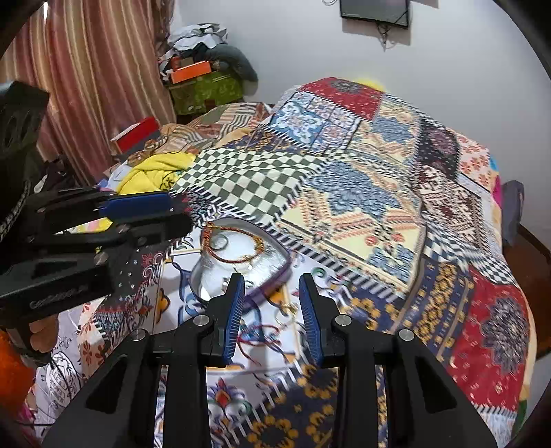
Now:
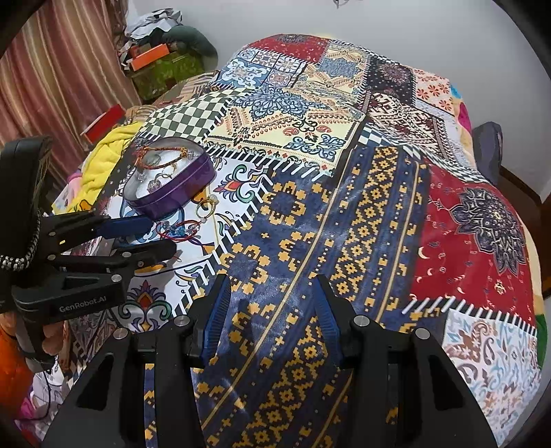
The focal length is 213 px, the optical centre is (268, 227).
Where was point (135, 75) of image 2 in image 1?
[173, 87]
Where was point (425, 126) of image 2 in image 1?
[465, 207]
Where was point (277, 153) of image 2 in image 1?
[360, 268]
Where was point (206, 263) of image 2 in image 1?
[287, 371]
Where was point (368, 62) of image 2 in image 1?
[419, 127]
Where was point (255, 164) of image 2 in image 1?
[335, 272]
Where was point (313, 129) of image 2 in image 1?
[390, 238]
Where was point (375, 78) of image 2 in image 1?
[425, 147]
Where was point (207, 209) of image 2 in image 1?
[287, 315]
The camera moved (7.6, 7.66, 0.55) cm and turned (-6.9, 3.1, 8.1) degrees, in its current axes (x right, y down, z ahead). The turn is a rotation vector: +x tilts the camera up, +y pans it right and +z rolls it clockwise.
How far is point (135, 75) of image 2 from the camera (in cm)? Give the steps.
In image 1: (173, 87)
Lens distortion: too large to triangulate
Depth ≈ 108.0 cm
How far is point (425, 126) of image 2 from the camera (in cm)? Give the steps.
In image 1: (465, 207)
Lens distortion: too large to triangulate
Depth ≈ 34.9 cm
